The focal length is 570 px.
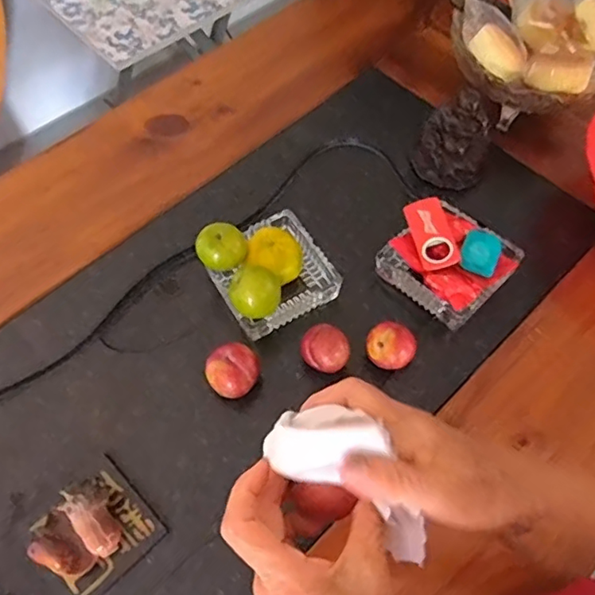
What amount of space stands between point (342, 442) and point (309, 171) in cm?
49.4

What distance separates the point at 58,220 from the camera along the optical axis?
681 mm

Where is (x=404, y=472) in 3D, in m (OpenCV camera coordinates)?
(0.055, 0.090, 0.294)

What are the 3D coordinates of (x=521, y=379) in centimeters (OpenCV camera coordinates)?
(23.1, 8.4, 59.0)

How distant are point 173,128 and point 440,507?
24.50 inches

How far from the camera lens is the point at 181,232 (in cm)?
68.8

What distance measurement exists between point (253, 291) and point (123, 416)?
0.186 metres

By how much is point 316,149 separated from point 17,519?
54.0cm

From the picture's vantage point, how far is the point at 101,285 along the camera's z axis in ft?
2.140

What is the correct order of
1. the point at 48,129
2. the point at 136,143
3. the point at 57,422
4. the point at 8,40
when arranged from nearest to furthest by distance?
the point at 57,422 → the point at 136,143 → the point at 8,40 → the point at 48,129

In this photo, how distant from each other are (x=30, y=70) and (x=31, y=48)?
6.0 centimetres

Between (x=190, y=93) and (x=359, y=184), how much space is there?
274mm

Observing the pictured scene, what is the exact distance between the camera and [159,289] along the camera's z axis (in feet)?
2.154

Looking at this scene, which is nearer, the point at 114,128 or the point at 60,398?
the point at 60,398

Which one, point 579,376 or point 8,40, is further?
point 8,40

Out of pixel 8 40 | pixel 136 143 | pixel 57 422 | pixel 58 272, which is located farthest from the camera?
pixel 8 40

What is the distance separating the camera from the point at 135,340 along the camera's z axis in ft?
2.061

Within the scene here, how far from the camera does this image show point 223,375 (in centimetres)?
56.5

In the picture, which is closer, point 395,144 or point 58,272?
point 58,272

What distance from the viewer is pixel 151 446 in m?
0.574

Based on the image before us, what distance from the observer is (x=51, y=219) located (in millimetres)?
681

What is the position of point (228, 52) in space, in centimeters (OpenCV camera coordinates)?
(-10.0, -35.7, 83.1)

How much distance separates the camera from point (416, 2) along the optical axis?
896 millimetres
